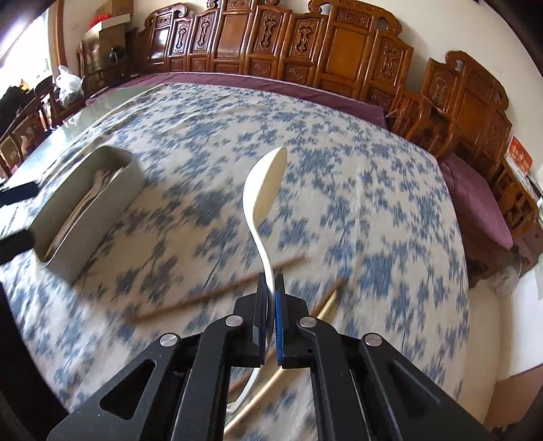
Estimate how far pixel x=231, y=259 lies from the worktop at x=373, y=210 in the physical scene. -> 216 mm
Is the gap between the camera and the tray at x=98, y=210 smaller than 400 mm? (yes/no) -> yes
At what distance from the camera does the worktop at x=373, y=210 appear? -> 286 mm
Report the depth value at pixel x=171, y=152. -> 323 mm
